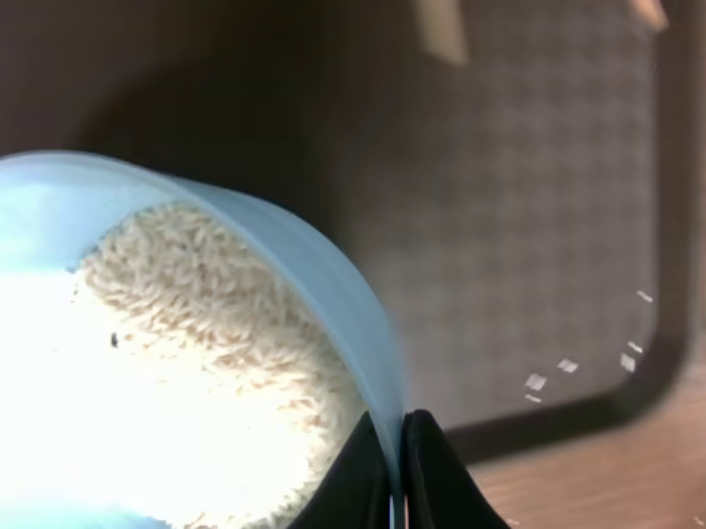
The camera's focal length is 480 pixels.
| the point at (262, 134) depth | 17.4 cm. |
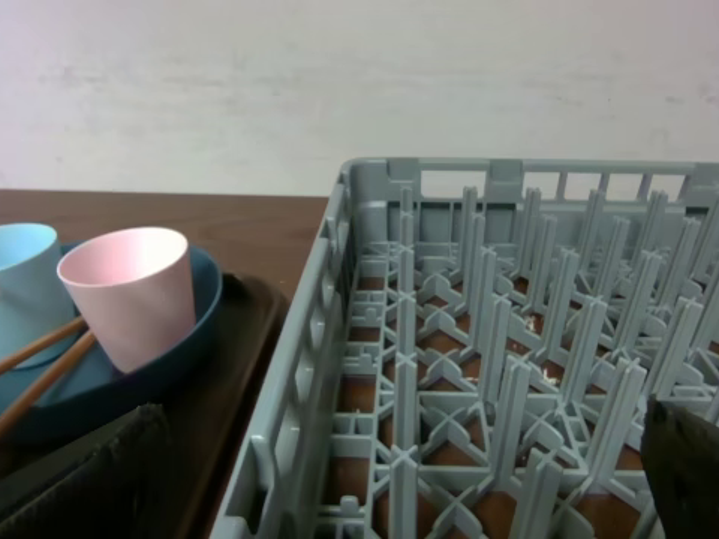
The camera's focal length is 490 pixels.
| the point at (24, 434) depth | 28.0 cm. |
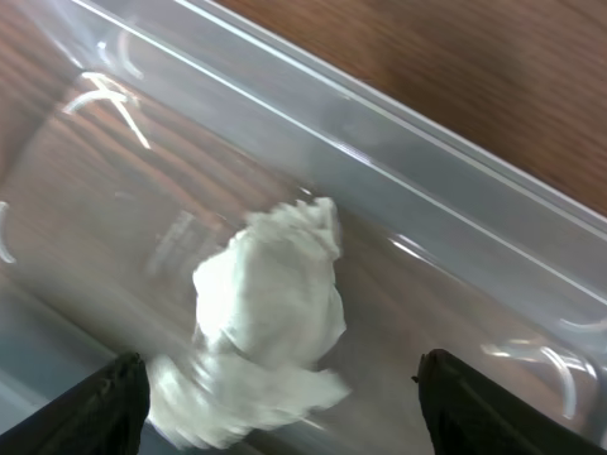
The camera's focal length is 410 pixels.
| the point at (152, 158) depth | 20.0 cm. |
